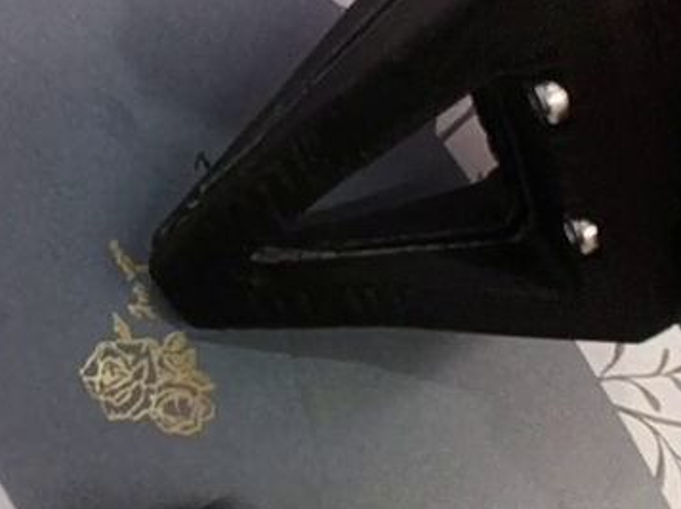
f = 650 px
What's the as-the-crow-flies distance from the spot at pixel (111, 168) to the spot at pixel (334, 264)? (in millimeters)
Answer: approx. 46 millimeters
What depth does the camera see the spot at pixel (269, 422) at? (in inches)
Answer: approx. 4.2 inches
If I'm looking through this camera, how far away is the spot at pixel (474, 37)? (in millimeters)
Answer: approx. 69 millimeters
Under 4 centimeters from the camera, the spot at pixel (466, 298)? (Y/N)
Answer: N
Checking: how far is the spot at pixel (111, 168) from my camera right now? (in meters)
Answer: approx. 0.113 meters
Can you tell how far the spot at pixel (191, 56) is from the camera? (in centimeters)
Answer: approx. 12.8 centimeters
